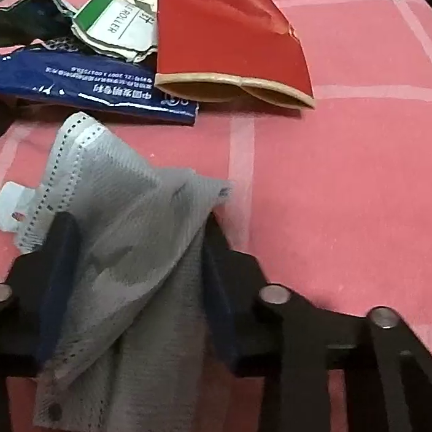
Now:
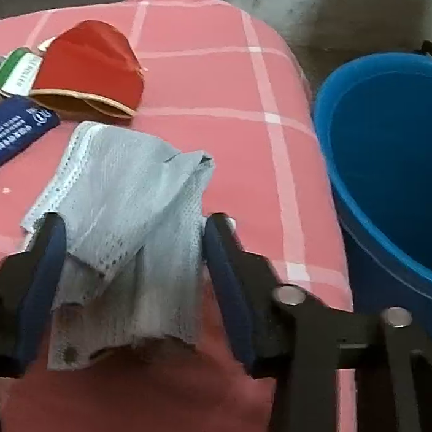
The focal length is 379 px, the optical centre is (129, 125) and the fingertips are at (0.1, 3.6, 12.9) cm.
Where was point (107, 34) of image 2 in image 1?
out of view
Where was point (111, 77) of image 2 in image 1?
[263, 46]
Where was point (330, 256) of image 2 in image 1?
out of view
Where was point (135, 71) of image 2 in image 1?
[287, 33]
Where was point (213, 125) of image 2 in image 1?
[398, 112]
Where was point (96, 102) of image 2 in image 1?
[257, 89]
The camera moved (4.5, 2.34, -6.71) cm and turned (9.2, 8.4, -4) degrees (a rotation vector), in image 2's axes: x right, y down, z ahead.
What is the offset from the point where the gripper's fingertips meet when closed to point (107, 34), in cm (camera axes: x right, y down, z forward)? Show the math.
Match in image 1: out of view, so can't triangulate
Estimated depth ~ 24.5 cm
Right of the camera = (x - centre x) * depth / focal length = (107 - 129) * 24.5 / 379 = -1.4 cm
Down from the camera = (y - centre y) * depth / focal length = (34 - 125) * 24.5 / 379 = -5.9 cm
From the fingertips = (right, down, depth) - fingertips = (-1.4, -5.9, 24.5) - (0.1, 3.6, 12.9) = (-1.5, -9.5, 11.6) cm
Between the fingers? no
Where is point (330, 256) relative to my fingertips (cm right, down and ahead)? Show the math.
Match in image 1: out of view, so can't triangulate
Estimated depth ~ 13.9 cm
Right of the camera ~ 8.6 cm
Down from the camera ~ 5.6 cm
From the fingertips = (right, down, depth) - fingertips = (8.6, 5.6, 13.9) - (0.1, 3.6, 12.9) = (8.5, 2.0, 1.0) cm
Between the fingers? no
